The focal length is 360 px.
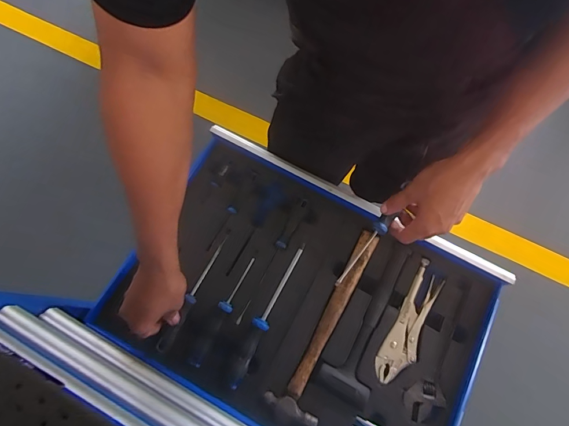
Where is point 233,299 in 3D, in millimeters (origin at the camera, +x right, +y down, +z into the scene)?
(-85, 146, 623)

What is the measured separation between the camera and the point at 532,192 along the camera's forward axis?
1.544 meters

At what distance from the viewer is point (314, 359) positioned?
0.591 metres

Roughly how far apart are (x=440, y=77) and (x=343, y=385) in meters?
0.479

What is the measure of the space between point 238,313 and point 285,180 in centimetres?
25.2

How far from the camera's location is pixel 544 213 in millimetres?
1496

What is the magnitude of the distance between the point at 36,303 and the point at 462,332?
25.55 inches

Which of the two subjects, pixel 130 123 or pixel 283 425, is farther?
pixel 283 425

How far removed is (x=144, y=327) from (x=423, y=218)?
16.09 inches

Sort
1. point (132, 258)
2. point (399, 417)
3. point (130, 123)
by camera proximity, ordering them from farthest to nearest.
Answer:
point (132, 258) → point (399, 417) → point (130, 123)

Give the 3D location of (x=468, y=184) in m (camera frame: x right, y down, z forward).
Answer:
(0.216, -0.034, 0.401)

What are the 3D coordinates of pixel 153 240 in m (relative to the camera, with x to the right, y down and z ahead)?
(-0.158, 0.032, 0.447)

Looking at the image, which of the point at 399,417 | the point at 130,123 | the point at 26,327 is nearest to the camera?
the point at 130,123

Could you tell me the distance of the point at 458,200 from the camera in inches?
16.31

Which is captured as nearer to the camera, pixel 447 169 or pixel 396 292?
pixel 447 169

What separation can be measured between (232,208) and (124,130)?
1.046 feet

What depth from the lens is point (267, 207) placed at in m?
0.662

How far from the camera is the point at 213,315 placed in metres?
0.615

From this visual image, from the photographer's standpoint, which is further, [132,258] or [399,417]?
[132,258]

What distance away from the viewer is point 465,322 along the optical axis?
596 millimetres

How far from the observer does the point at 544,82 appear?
0.329 m

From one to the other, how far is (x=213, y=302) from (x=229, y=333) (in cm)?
5.7

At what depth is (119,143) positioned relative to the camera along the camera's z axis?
14.43 inches
